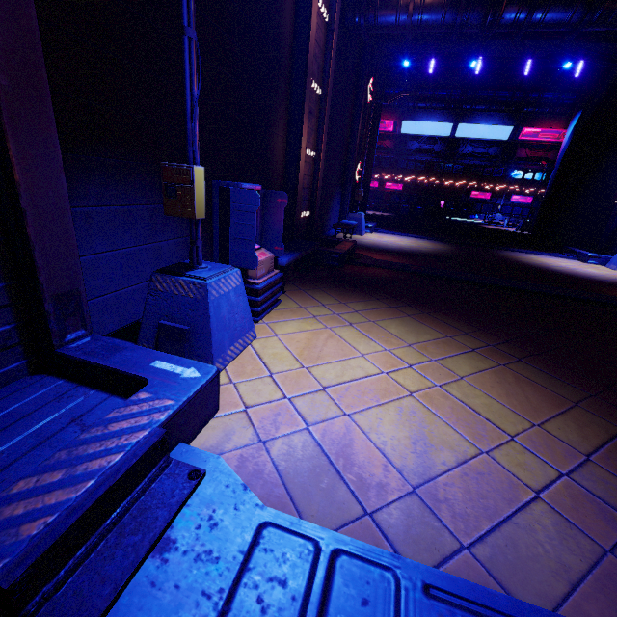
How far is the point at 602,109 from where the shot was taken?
19.6 m

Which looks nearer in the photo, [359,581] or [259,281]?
[359,581]

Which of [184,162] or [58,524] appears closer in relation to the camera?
[58,524]

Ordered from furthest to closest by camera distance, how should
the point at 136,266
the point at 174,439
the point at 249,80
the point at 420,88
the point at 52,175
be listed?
the point at 420,88
the point at 249,80
the point at 136,266
the point at 52,175
the point at 174,439

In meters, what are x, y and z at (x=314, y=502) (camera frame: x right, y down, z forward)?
(0.04, 1.36, 2.16)

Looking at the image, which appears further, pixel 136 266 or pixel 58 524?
pixel 136 266

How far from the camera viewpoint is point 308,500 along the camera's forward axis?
2.17 metres

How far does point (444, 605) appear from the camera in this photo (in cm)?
162

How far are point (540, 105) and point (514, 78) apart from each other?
322 centimetres

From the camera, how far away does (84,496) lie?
161cm

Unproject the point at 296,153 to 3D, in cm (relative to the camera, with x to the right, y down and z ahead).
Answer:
(-31, -396, 790)

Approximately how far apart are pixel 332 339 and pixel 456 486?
2.43 m

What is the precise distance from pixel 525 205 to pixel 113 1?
5016 cm

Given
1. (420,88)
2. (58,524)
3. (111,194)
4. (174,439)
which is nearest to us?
(58,524)

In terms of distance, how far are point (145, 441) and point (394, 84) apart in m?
35.2

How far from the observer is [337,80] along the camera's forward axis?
1127 cm

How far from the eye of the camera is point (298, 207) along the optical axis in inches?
336

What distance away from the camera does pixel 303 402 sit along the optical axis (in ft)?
10.3

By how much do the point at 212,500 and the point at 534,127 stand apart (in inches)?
1426

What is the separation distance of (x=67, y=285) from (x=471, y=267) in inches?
435

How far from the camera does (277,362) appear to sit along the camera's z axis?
3777 millimetres

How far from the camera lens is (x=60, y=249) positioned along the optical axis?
2664mm

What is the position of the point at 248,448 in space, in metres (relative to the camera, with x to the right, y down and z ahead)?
(-0.50, 1.15, 2.54)
